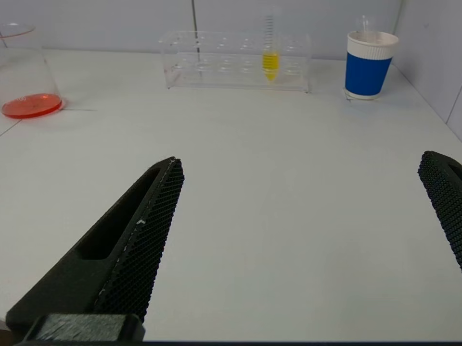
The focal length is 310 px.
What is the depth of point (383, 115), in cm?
46.8
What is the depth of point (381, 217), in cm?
30.1
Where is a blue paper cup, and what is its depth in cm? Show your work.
Pixel: (363, 61)
Opposite edges: (369, 99), (373, 32)
Span in the image = √((373 − 369)² + (99 − 32)²) = 67 px
Actual span ≈ 10.8 cm
Distance from the camera = focal length × actual span ÷ span in the image = 310 × 10.8 ÷ 67 = 50.0 cm
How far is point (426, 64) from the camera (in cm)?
51.8
